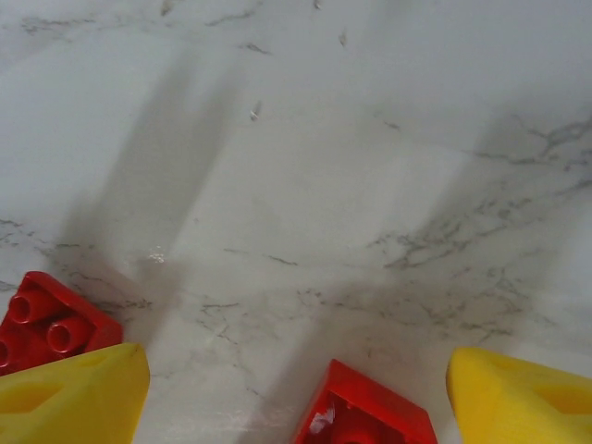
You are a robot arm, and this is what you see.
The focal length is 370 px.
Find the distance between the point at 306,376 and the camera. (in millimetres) 117
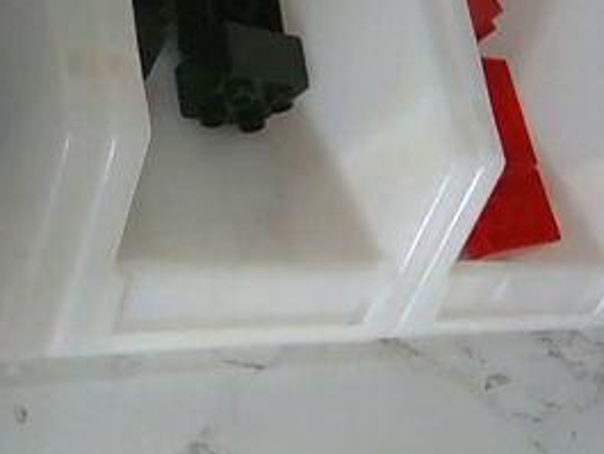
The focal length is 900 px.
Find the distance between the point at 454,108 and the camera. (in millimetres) 275
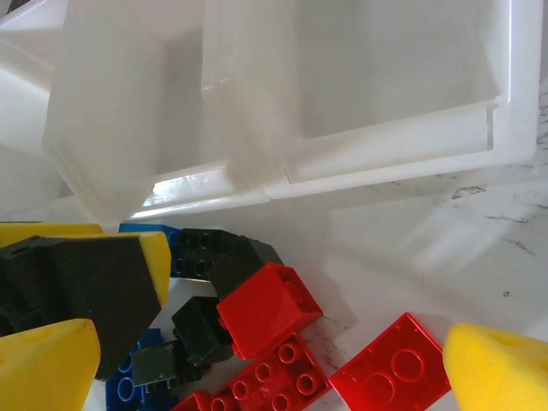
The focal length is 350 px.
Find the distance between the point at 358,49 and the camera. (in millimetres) 221
